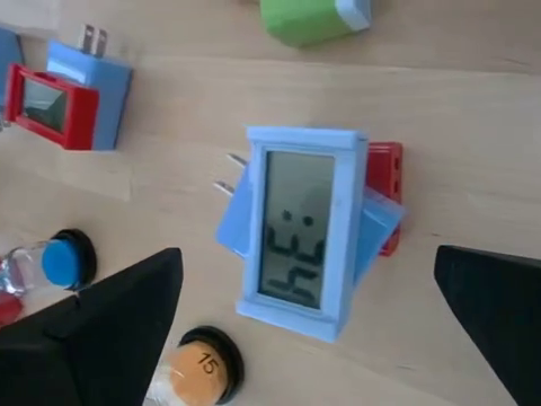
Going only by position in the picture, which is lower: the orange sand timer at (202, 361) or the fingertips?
the orange sand timer at (202, 361)
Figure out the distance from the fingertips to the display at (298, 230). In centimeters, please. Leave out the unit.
1.2
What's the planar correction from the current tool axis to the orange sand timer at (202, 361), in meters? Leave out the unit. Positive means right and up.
-0.053, -0.095
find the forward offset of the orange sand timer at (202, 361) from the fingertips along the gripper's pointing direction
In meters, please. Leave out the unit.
0.059
